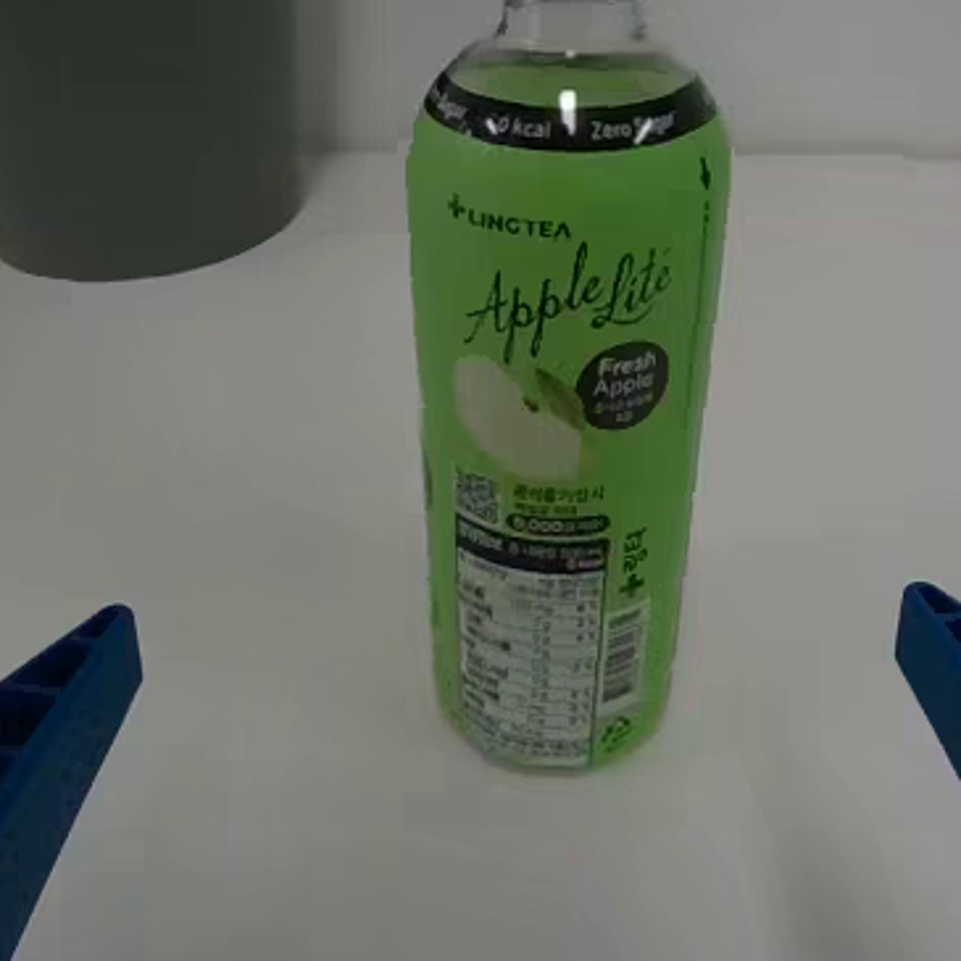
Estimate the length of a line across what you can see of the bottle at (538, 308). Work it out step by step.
Actual size ≈ 5.8 cm
Opposite edges: (414, 308), (717, 308)
Apparent size = 717 - 414 = 303 px
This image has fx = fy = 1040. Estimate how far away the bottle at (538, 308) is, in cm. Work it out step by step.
Depth = focal length × actual size / apparent size = 1040 × 5.8 / 303 = 19.9 cm
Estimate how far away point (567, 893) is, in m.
0.224
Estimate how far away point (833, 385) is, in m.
0.401
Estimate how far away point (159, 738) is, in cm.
25.8
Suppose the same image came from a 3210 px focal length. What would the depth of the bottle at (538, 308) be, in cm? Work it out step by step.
Depth = focal length × actual size / apparent size = 3210 × 5.8 / 303 = 61.4 cm
